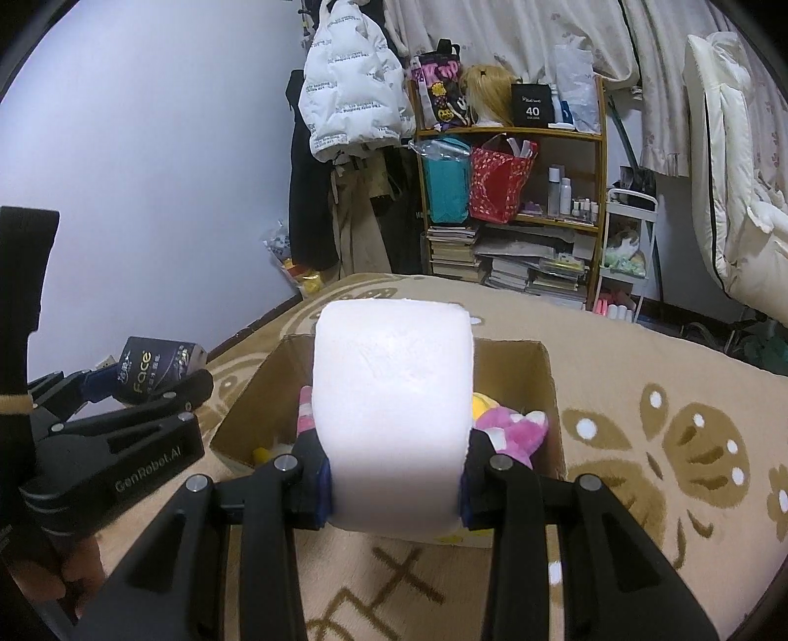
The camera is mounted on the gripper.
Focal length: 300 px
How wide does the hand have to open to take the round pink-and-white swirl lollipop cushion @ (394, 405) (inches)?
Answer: 1.7 in.
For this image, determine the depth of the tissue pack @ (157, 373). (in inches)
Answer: 5.6 in.
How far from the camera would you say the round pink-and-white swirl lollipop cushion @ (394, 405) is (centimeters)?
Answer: 7.7 cm.
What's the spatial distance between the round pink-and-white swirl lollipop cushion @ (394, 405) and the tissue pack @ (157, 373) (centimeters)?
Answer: 15.8 cm.
